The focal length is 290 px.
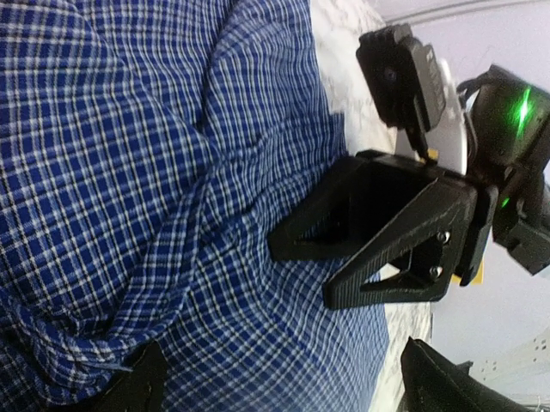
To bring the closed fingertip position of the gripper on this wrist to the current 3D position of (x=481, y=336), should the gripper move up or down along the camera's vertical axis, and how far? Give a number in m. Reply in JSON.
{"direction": "down", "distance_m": 0.266}

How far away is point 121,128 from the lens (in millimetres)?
88

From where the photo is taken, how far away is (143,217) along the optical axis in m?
0.10

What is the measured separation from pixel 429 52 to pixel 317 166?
3.69 inches

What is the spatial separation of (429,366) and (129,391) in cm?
9.1

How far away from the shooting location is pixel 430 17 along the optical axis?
49.1cm

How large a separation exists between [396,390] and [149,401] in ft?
1.40

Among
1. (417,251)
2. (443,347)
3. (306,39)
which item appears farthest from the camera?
(443,347)

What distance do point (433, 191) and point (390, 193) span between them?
41mm

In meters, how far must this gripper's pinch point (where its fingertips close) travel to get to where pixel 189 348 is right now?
0.04

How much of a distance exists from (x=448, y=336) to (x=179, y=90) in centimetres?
80.5

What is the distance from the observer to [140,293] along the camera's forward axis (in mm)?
88

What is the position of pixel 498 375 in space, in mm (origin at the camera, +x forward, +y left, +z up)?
(538, -583, -439)

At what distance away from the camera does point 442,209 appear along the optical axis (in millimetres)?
122

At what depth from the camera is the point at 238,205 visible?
124mm

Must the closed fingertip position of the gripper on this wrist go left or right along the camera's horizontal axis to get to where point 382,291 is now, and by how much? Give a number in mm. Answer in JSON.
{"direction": "right", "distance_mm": 48}

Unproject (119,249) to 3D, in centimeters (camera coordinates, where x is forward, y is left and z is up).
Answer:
(8.7, 5.4, -1.3)

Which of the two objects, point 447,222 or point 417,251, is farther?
point 417,251

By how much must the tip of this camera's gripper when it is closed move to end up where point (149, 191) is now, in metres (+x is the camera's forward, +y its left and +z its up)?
(0.004, 0.048, 0.060)

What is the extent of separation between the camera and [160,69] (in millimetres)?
102

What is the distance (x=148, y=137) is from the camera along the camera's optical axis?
0.312 ft

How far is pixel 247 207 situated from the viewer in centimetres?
12.7

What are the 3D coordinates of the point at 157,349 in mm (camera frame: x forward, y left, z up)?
(90, 44, -50)

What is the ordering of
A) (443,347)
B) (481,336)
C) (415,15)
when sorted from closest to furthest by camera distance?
(415,15)
(481,336)
(443,347)

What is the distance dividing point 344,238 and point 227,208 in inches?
3.35

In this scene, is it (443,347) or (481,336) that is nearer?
(481,336)

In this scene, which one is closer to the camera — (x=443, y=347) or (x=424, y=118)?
(x=424, y=118)
